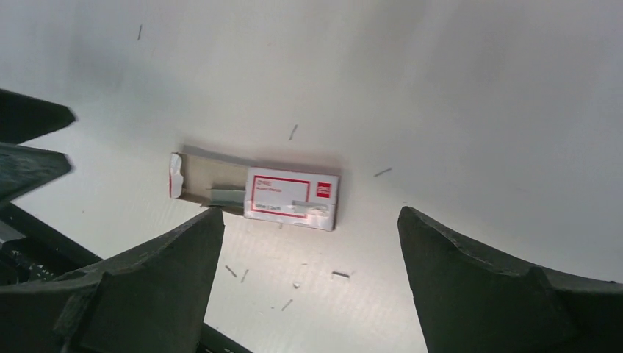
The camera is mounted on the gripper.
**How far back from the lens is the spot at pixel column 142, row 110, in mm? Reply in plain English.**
Looking through the camera, the spot at pixel column 142, row 110 is about 268 mm away.

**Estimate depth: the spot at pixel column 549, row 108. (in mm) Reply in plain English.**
The spot at pixel column 549, row 108 has a depth from the camera of 194 mm.

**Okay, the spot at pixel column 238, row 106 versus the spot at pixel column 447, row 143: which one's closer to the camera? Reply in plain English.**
For the spot at pixel column 238, row 106 versus the spot at pixel column 447, row 143, closer to the camera is the spot at pixel column 447, row 143.

